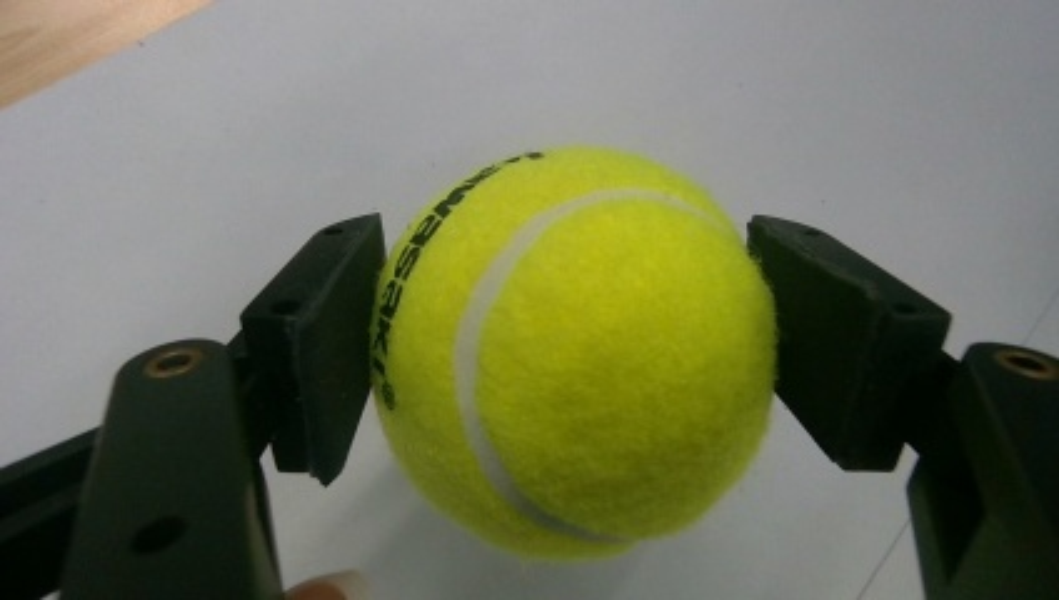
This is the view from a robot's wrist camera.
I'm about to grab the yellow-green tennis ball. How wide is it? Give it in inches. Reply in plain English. The yellow-green tennis ball measures 2.1 in across.
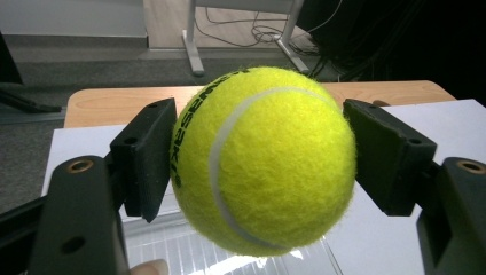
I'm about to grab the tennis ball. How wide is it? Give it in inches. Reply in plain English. The tennis ball measures 2.1 in across.
